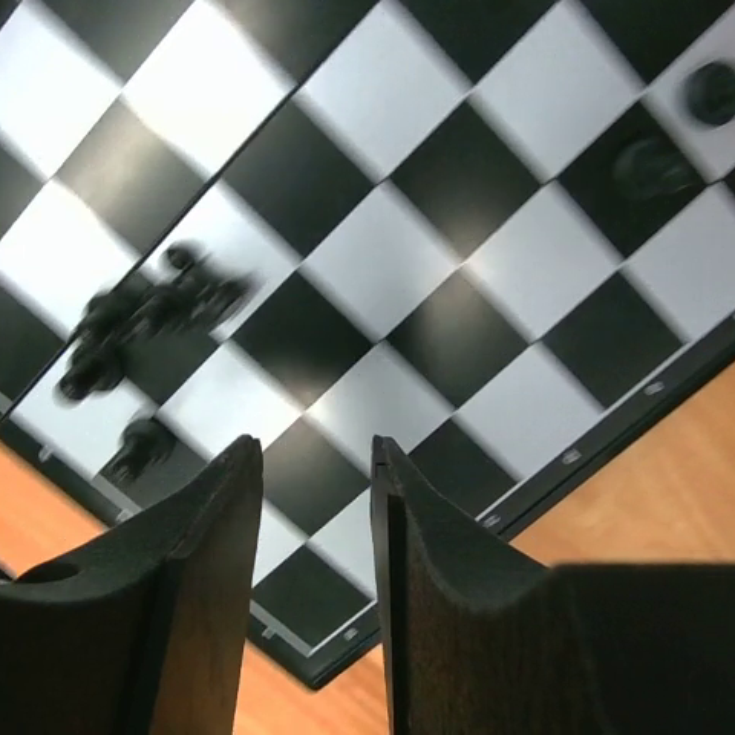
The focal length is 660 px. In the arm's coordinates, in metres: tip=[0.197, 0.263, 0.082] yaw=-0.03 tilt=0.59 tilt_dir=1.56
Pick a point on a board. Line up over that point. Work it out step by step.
Board: at (493, 310)
Where the gripper would land: (323, 385)
Offset right in the image ≈ 0.048 m
Offset up in the image ≈ 0.022 m
Image right, in the arm's axes = (cos(yaw), sin(yaw)) = (cos(-0.03), sin(-0.03)) = (1.000, -0.030)
Image up, in the arm's axes = (-sin(yaw), cos(yaw)) = (0.030, 1.000)
Move = offset right × image right + offset up × image up = 0.048 × (1.000, -0.030) + 0.022 × (0.030, 1.000) = (0.049, 0.021) m
New position = tip + move = (0.197, 0.263) + (0.049, 0.021) = (0.246, 0.284) m
Distance to move = √(0.049² + 0.021²) = 0.053 m
Already lined up (within 0.02 m)? 0.053 ≥ 0.02, so no
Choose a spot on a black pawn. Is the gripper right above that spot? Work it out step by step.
Black pawn: at (728, 91)
Where the gripper would land: (323, 385)
Offset right in the image ≈ 0.099 m
Offset up in the image ≈ 0.080 m
Image right, in the arm's axes = (cos(yaw), sin(yaw)) = (cos(-0.03), sin(-0.03)) = (1.000, -0.030)
Image up, in the arm's axes = (-sin(yaw), cos(yaw)) = (0.030, 1.000)
Move = offset right × image right + offset up × image up = 0.099 × (1.000, -0.030) + 0.080 × (0.030, 1.000) = (0.101, 0.077) m
New position = tip + move = (0.197, 0.263) + (0.101, 0.077) = (0.298, 0.340) m
Distance to move = √(0.101² + 0.077²) = 0.127 m
Lined up (within 0.02 m)? 0.127 ≥ 0.02, so no
